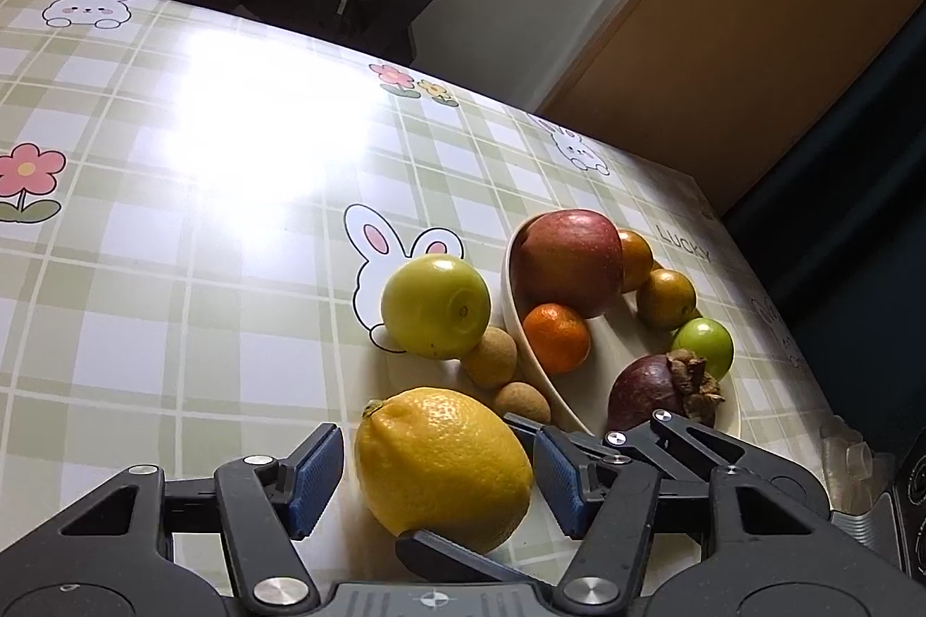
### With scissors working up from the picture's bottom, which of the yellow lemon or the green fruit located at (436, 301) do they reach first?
the yellow lemon

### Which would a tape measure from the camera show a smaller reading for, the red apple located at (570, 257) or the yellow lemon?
the yellow lemon

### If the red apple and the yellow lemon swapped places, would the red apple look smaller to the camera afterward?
no

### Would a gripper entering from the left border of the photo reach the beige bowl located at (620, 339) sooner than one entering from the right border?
no

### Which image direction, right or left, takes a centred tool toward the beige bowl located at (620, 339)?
right

